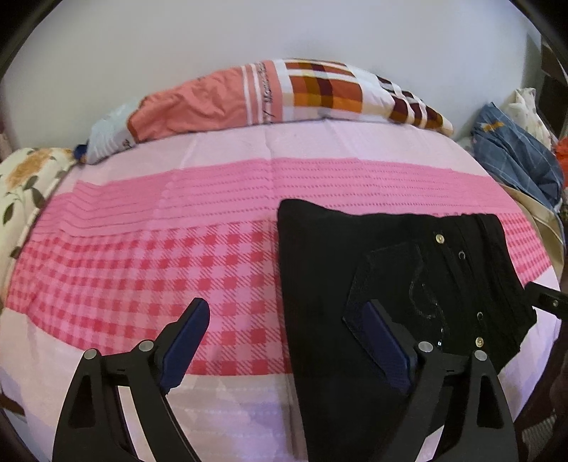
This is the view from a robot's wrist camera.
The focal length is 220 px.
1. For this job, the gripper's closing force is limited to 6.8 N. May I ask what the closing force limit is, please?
6.8 N
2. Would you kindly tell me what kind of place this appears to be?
A bedroom
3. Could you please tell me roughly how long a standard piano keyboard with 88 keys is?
A standard 88-key piano keyboard is about 1.2 metres long.
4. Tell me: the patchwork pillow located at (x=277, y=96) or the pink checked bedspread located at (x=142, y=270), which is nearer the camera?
the pink checked bedspread
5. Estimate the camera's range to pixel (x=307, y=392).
0.116 m
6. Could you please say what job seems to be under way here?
It looks like an item of clothing is being handled, perhaps to be folded or tidied.
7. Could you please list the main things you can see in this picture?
Dark garment, patterned pillow, bedspread, denim, gripper fingers
